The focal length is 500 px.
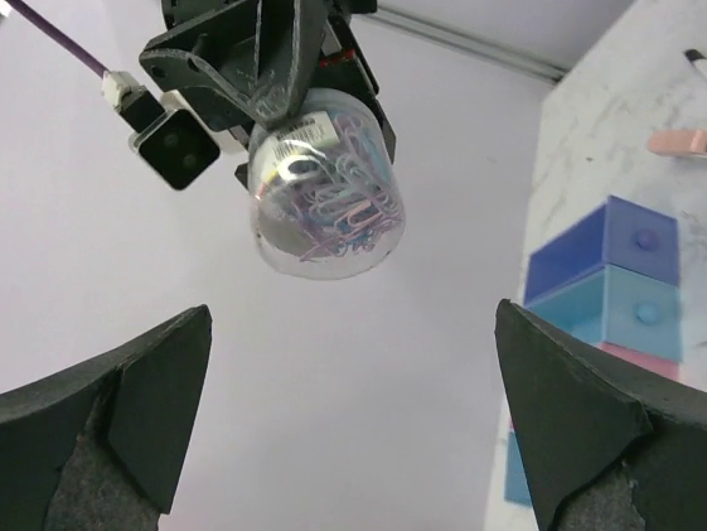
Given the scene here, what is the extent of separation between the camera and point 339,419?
0.710 m

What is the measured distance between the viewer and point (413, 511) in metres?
0.698

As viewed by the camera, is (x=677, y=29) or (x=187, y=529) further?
(x=187, y=529)

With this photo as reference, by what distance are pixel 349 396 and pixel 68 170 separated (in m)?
0.532

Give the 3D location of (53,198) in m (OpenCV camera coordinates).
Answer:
(-0.436, -0.097, 0.713)

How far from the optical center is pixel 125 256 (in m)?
0.712

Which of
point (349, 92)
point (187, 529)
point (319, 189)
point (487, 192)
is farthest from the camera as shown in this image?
point (487, 192)

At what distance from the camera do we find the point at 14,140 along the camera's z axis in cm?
72.5

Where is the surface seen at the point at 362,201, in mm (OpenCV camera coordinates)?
(3, -23, 175)

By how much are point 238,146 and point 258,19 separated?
0.106 meters

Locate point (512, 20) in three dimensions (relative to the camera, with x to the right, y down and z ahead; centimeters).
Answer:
(27.9, -43.0, 84.9)

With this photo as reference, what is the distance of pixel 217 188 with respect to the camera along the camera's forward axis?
76.2 cm

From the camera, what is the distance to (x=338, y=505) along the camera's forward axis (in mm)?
681

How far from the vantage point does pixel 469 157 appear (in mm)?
862

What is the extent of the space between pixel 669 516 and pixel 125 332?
71.7 cm

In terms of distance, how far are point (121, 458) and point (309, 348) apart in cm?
63.8

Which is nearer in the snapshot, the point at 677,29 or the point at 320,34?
the point at 320,34

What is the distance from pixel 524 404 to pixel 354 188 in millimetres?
90

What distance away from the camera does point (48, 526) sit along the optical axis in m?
0.074

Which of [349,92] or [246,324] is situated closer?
[349,92]

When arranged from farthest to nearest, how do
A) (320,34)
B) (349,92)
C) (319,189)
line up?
(349,92)
(320,34)
(319,189)

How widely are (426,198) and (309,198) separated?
0.673m

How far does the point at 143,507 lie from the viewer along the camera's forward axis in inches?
4.07
